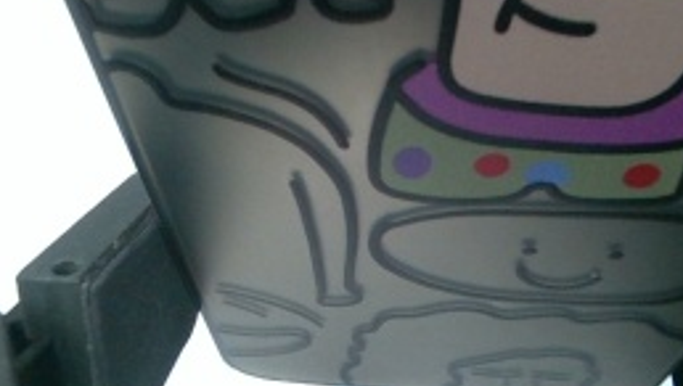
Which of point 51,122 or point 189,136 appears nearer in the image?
point 189,136

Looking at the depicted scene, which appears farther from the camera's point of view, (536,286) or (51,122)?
(51,122)

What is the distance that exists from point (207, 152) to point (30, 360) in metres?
0.03

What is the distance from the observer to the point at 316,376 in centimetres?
9.5

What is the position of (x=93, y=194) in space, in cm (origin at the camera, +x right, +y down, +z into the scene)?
(-7.8, 0.0, 18.7)

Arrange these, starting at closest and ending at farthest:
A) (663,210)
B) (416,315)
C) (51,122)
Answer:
(663,210)
(416,315)
(51,122)

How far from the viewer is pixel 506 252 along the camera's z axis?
67 millimetres

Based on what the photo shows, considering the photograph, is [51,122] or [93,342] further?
[51,122]

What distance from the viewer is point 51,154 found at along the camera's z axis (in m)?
0.20

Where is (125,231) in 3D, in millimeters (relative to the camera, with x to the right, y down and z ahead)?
(-27, 5, 74)

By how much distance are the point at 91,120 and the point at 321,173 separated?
0.539ft

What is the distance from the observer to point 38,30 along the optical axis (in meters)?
0.22

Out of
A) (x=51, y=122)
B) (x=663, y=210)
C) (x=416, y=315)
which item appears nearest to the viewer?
(x=663, y=210)

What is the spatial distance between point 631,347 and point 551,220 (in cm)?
3.0

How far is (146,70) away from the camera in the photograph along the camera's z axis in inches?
2.11

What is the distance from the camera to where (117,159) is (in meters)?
0.19

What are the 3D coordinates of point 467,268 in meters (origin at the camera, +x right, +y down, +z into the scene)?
(0.015, 0.009, 0.070)

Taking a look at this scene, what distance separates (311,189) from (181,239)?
0.82 inches

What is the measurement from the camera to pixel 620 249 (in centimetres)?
6.4

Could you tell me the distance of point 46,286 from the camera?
0.219ft

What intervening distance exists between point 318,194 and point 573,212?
28 mm

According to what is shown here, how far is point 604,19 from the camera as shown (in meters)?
0.04

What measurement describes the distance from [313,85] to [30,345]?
0.147ft
